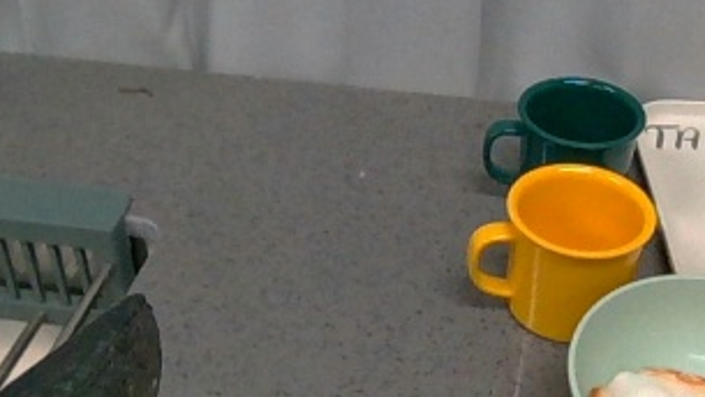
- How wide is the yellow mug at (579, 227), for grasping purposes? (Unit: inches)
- approximately 2.8 inches
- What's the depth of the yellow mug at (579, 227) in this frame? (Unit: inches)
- approximately 19.9 inches
